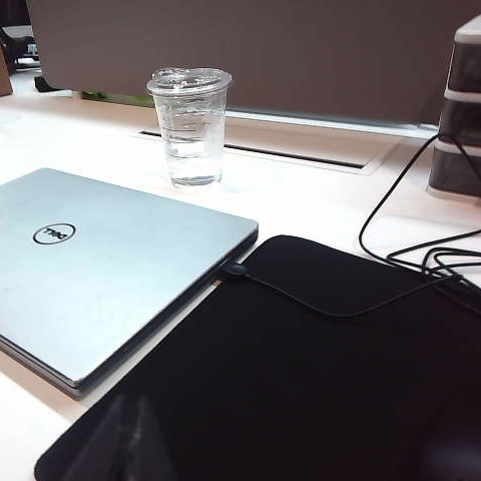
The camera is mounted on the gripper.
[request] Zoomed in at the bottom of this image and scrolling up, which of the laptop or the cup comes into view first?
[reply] the laptop
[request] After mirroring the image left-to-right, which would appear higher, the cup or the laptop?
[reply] the cup
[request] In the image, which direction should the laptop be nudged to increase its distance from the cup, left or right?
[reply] left
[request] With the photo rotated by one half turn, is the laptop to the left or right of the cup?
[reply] right
